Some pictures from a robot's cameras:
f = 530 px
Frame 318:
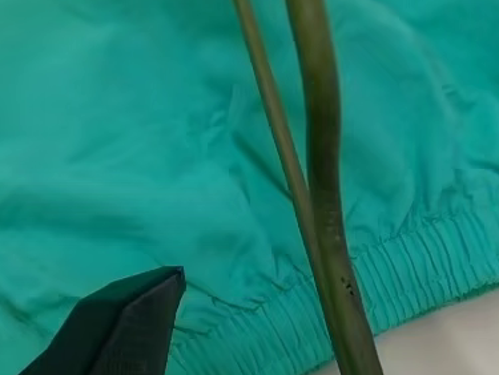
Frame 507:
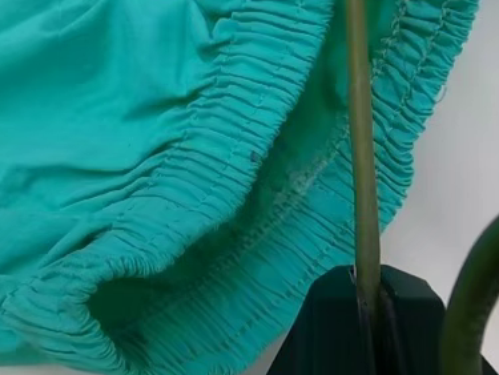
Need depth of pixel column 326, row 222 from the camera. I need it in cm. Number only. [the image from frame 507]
12.0
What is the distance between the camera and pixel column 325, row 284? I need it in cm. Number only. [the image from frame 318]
9.8
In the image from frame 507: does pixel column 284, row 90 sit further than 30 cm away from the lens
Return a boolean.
false
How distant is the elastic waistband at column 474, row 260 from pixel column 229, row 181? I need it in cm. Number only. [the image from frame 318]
7.2
